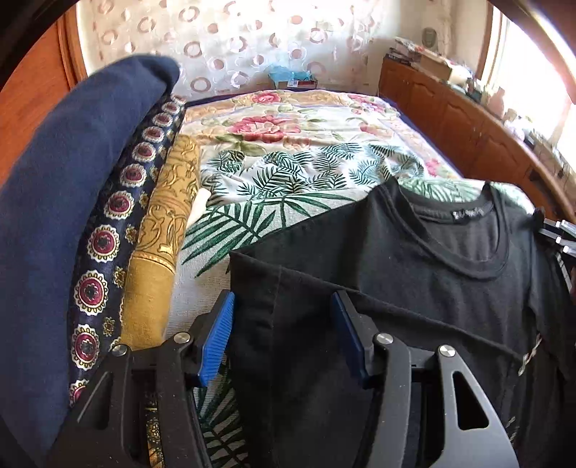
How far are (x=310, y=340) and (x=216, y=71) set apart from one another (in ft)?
5.885

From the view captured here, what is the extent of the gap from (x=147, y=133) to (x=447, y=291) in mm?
225

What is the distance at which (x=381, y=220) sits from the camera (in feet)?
0.494

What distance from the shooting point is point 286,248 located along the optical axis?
0.138m

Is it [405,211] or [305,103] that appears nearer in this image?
[405,211]

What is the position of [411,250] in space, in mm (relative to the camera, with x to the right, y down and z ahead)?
(92, 5, 142)

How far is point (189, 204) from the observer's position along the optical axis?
139 mm

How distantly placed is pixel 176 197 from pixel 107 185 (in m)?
0.048

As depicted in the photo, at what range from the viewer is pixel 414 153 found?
71.1cm

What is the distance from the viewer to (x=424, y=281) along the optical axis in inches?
5.07

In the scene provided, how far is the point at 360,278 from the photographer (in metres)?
0.125

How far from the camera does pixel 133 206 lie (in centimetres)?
8.6

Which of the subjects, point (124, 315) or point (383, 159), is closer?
point (124, 315)

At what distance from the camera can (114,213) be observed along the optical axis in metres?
0.076

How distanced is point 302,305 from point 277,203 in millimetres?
85

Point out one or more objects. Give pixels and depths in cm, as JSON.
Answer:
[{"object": "small black T-shirt", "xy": [414, 274], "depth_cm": 13.2}]

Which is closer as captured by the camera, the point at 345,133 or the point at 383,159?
the point at 383,159

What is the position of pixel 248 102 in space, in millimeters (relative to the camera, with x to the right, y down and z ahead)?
(-165, -663, 897)
